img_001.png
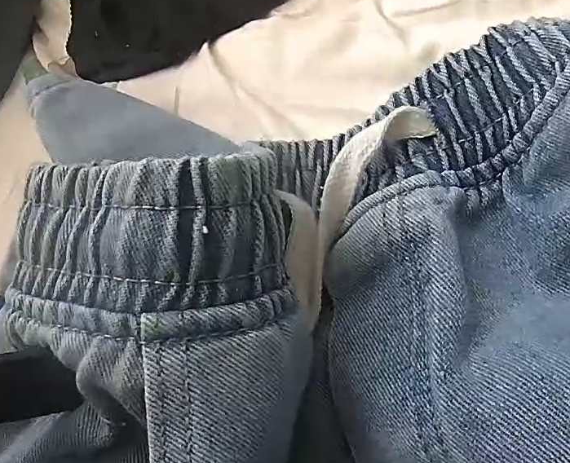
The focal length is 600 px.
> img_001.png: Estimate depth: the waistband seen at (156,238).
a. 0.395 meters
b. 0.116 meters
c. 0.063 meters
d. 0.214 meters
b. 0.116 meters
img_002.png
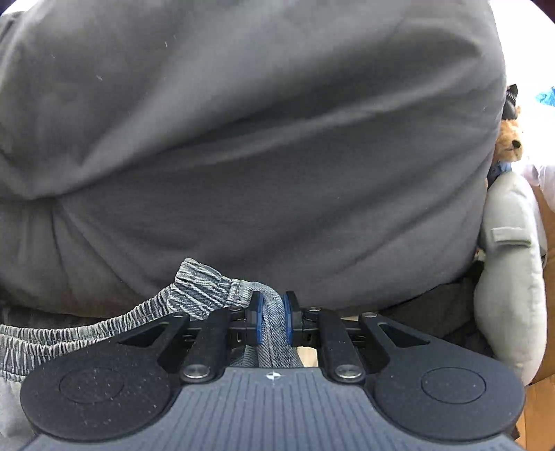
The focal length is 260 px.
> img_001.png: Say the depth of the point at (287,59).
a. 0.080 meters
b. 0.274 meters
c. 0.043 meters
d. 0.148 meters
b. 0.274 meters
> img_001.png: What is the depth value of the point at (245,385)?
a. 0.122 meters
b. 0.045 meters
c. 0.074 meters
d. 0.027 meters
a. 0.122 meters
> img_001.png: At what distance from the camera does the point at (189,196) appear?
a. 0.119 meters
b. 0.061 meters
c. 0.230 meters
a. 0.119 meters
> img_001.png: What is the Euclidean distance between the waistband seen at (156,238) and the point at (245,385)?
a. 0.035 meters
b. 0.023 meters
a. 0.035 meters
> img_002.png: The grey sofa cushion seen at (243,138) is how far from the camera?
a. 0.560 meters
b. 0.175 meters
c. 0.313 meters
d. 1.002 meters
b. 0.175 meters
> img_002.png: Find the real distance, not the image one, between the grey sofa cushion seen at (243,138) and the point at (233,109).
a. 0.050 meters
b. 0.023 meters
b. 0.023 meters
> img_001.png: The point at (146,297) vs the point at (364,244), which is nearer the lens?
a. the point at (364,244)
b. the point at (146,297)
b. the point at (146,297)
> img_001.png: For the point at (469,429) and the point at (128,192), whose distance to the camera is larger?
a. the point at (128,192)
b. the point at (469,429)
b. the point at (469,429)
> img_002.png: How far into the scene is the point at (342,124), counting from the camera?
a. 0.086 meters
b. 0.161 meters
b. 0.161 meters
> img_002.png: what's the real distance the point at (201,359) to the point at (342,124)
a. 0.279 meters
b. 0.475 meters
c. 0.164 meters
c. 0.164 meters
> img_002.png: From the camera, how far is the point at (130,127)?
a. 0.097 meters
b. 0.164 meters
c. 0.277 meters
b. 0.164 meters
